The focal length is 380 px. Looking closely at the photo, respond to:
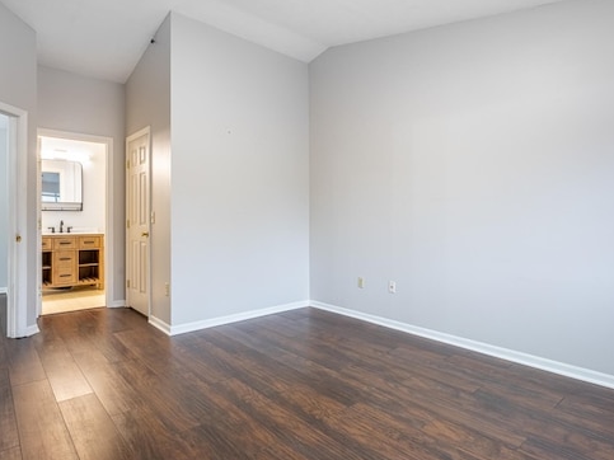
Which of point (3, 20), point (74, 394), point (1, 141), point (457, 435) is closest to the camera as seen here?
point (457, 435)

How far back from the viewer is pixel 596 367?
8.88 ft

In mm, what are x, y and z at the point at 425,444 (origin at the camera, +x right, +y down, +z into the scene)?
(595, 1079, 1967)

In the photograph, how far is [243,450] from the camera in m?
1.88

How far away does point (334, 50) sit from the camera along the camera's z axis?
171 inches

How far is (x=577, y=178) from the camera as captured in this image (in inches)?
108

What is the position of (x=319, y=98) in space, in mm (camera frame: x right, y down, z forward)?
(149, -1581, 4558)

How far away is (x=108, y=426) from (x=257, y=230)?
2483mm

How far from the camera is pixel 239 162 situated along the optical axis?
407 cm

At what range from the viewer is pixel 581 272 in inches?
109

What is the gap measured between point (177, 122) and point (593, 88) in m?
3.32

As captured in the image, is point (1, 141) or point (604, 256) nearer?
point (604, 256)

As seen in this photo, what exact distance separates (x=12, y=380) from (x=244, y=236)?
2260 millimetres

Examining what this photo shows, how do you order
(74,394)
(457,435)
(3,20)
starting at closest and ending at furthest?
(457,435)
(74,394)
(3,20)

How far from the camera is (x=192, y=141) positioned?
3.68 meters

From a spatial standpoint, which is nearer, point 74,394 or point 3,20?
point 74,394

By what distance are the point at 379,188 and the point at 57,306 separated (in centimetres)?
416

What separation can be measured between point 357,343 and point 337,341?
19cm

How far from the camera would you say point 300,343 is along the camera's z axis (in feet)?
11.2

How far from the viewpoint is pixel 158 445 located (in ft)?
6.24

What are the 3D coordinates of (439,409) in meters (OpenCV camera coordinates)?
(0.78, 1.06, 2.31)

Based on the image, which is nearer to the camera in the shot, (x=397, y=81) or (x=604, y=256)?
(x=604, y=256)

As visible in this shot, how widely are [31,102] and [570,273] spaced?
15.9 feet
